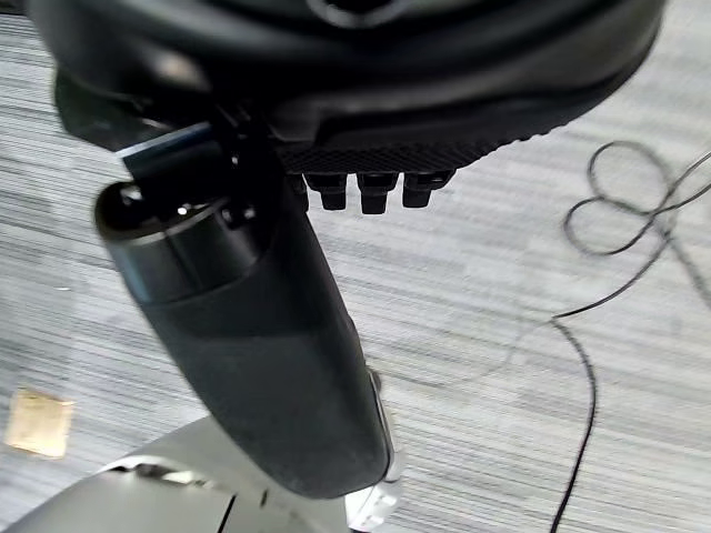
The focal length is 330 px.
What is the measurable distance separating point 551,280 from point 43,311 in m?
1.05

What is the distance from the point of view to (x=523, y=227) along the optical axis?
0.65 m

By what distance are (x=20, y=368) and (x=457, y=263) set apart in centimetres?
94.3

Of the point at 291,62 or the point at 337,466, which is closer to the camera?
the point at 291,62

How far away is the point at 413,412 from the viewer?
2.116 feet

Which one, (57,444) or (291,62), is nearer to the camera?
(291,62)

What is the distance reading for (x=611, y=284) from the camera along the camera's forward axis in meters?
0.62

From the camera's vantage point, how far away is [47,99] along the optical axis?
751 mm

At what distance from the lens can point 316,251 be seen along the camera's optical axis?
7.4cm

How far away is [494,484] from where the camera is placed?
0.62 metres

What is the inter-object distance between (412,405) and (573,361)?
0.31 metres

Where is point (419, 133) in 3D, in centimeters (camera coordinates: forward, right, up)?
(6.5, 1.3, 2.8)

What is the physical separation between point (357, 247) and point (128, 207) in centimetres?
62.2

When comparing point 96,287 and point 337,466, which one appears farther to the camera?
point 96,287

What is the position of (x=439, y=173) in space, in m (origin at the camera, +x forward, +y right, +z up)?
(0.097, 0.025, 0.030)

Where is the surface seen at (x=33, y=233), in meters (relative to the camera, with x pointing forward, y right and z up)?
(0.727, -0.700, 0.096)

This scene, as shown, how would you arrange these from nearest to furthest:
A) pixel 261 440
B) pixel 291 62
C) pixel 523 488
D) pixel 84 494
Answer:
pixel 291 62, pixel 261 440, pixel 84 494, pixel 523 488

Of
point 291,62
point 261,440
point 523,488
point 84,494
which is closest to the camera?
point 291,62

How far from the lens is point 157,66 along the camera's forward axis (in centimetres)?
5.0

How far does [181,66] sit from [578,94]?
0.06 metres

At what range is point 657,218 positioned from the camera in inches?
24.52

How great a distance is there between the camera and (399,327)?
0.66 m

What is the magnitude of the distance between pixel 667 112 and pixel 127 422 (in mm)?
1237
